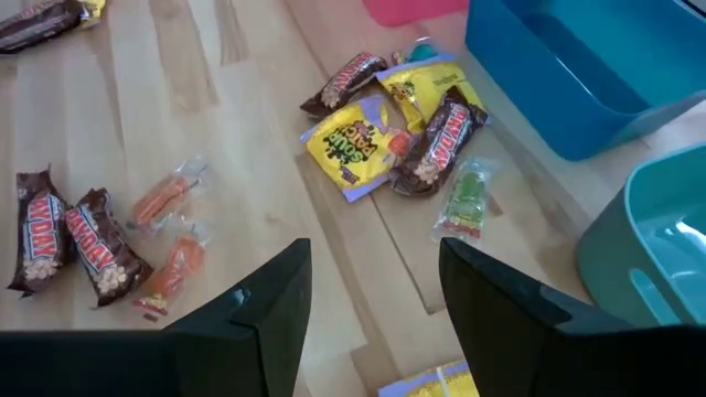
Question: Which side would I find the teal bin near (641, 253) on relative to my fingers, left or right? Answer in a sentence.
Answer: To line up with the teal bin near (641, 253), the gripper must shift right.

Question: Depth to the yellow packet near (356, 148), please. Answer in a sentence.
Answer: The yellow packet near (356, 148) appears at a camera distance of 28.3 cm.

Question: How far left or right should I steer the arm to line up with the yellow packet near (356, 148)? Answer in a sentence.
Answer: Laterally, the yellow packet near (356, 148) lies away from the gripper tips by 0.7 cm to the left.

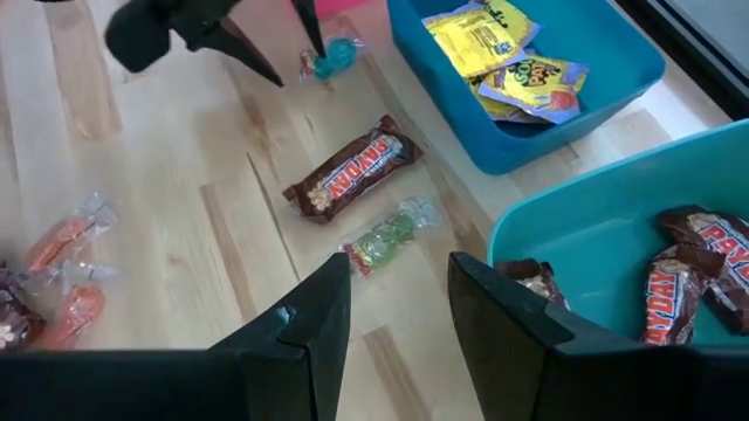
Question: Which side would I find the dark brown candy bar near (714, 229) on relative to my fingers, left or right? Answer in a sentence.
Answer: To line up with the dark brown candy bar near (714, 229), the gripper must shift right.

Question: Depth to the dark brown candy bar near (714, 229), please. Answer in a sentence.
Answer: The dark brown candy bar near (714, 229) appears at a camera distance of 24.1 cm.

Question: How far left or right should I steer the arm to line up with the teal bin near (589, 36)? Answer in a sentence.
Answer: Laterally, the teal bin near (589, 36) lies away from the gripper tips by 15.1 cm to the right.

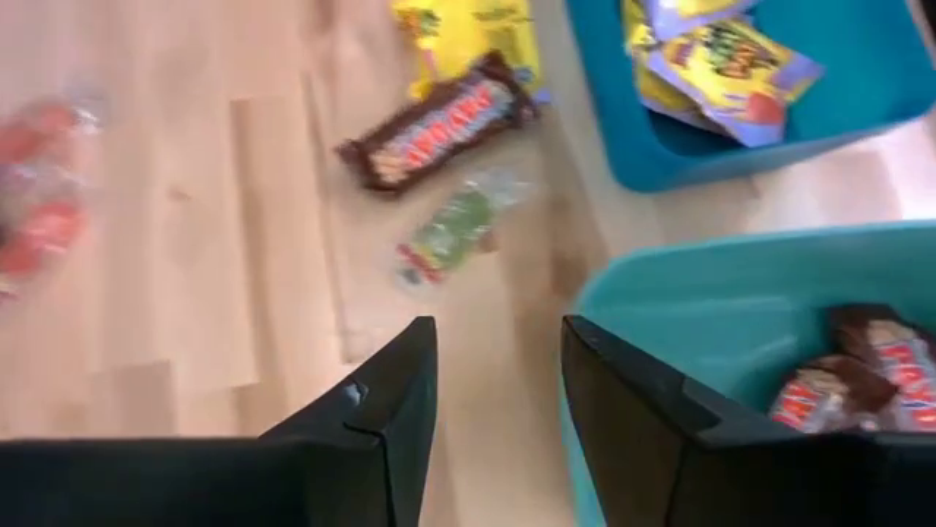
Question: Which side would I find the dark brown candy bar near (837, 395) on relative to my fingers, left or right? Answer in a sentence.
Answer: To line up with the dark brown candy bar near (837, 395), the gripper must shift right.

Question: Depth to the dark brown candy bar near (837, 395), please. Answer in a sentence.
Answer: The dark brown candy bar near (837, 395) appears at a camera distance of 20.8 cm.

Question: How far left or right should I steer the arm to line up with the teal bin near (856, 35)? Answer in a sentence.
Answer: Laterally, the teal bin near (856, 35) lies away from the gripper tips by 17.4 cm to the right.

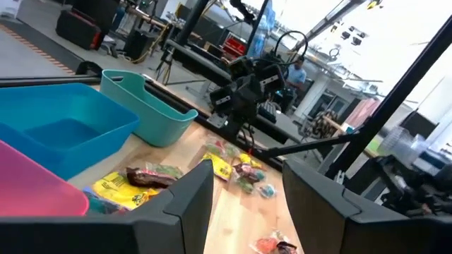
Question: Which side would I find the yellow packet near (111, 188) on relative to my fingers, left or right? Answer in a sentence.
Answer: To line up with the yellow packet near (111, 188), the gripper must shift left.

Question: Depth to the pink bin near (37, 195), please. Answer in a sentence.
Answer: The pink bin near (37, 195) appears at a camera distance of 20.8 cm.

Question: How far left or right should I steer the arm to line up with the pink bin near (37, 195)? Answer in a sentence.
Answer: Laterally, the pink bin near (37, 195) lies away from the gripper tips by 18.6 cm to the left.

